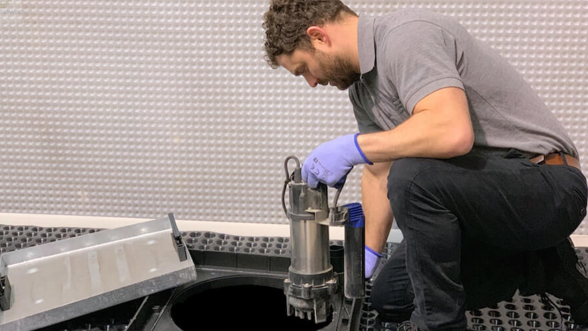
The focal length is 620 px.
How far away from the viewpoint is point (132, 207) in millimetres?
2409

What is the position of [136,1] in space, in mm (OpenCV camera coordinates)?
(-552, -574, 2196)

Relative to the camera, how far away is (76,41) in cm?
226

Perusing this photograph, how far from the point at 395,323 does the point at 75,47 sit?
1.49 m

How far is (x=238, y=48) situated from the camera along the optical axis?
2.21 metres

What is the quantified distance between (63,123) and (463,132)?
1632 mm

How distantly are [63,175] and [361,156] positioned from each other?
146 centimetres

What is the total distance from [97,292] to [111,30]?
1.03 m

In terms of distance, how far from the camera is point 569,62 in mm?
2068

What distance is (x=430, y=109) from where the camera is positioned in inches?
49.4

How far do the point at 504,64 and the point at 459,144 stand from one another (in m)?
0.31

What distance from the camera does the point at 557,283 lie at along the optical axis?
152 centimetres

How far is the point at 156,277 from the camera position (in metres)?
1.59

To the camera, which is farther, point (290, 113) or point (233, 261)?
point (290, 113)

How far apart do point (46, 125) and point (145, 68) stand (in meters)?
0.45

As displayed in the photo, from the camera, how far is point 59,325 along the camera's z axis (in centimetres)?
161

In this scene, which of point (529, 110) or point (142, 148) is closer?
point (529, 110)

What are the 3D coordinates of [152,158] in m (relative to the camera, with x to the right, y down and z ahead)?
(-0.53, -0.03, 2.35)

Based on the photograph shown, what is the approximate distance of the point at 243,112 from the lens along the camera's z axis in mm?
2273

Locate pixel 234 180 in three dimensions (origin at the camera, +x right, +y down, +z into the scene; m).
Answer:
(-0.22, 0.06, 2.34)

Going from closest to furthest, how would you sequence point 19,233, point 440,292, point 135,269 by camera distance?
1. point 440,292
2. point 135,269
3. point 19,233

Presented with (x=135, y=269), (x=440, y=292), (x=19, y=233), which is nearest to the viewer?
(x=440, y=292)

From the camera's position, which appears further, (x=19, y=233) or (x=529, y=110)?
(x=19, y=233)
